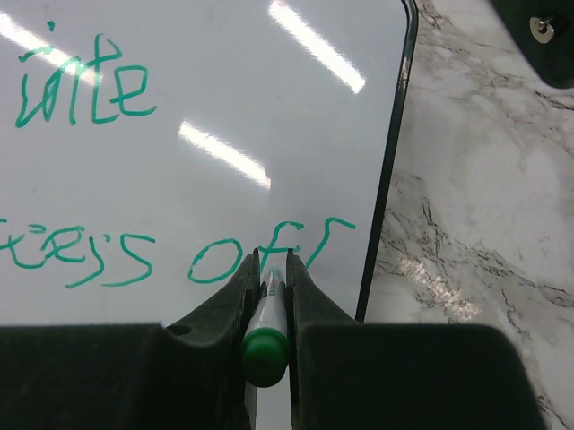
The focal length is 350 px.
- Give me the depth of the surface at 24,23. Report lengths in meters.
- approx. 0.189 m
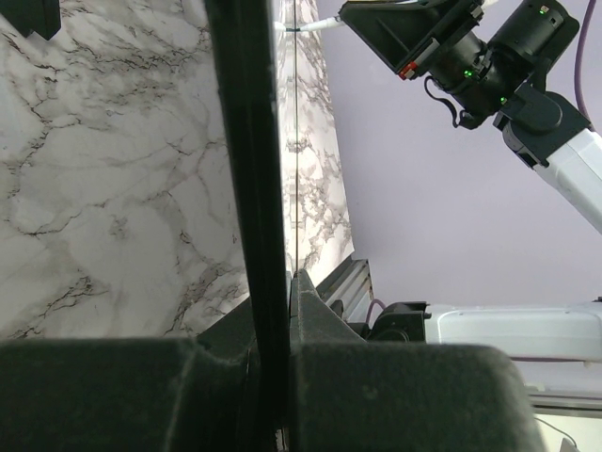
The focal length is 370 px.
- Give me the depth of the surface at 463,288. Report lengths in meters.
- approx. 0.738 m
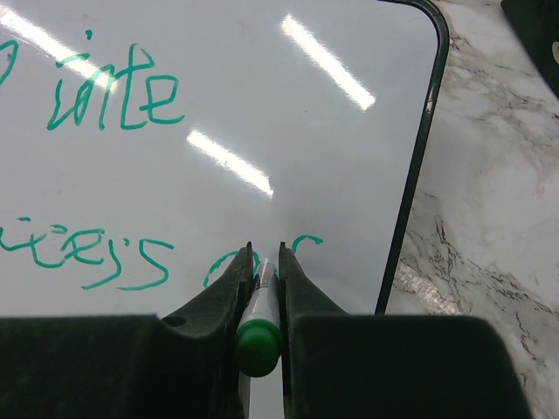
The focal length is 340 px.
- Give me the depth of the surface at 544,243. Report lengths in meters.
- approx. 0.227 m
